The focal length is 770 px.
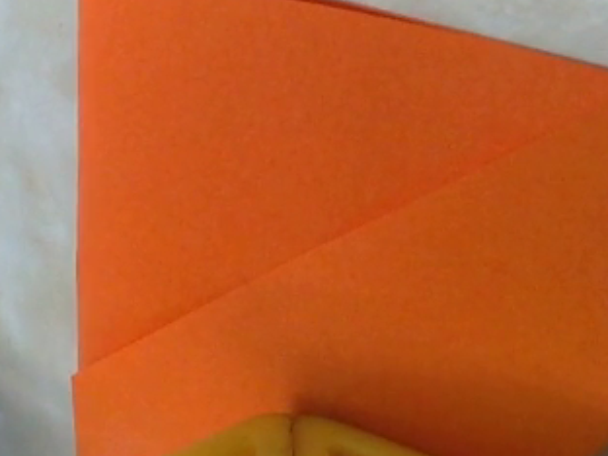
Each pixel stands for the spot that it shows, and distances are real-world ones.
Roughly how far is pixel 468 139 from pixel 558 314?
0.056 feet

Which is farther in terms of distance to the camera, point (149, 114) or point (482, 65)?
point (149, 114)

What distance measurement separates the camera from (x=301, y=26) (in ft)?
0.25

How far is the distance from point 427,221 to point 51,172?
67 millimetres

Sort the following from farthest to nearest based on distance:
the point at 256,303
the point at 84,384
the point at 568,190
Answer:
1. the point at 84,384
2. the point at 256,303
3. the point at 568,190

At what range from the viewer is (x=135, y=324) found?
10.8cm

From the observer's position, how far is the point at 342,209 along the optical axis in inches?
3.13

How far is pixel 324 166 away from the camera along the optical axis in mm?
79

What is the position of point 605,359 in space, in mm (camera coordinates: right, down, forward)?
(25, 11, 66)

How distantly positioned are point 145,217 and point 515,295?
51 millimetres

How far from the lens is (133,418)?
113mm

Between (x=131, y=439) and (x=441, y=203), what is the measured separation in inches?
2.62

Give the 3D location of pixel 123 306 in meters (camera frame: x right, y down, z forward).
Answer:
(-0.025, 0.011, 0.109)

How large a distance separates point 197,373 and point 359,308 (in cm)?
3.0

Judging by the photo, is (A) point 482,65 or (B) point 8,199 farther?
(B) point 8,199

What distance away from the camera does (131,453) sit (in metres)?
0.12

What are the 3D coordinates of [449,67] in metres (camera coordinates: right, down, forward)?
(0.013, -0.015, 0.068)

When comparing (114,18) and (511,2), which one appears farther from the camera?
(114,18)

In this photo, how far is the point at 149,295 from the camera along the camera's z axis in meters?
0.10

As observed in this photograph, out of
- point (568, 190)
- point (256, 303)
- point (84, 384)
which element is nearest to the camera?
point (568, 190)

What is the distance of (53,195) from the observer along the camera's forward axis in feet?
0.39

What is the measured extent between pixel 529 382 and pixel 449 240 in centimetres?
1.5

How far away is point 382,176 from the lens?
0.07m
